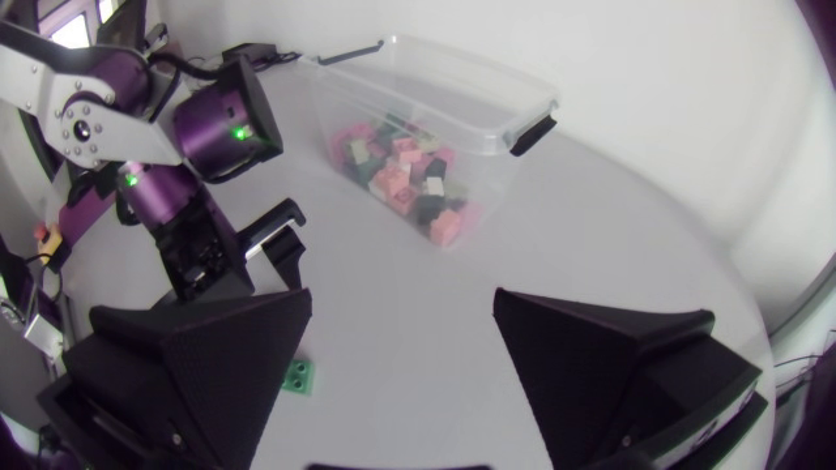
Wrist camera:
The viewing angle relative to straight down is 39 deg.
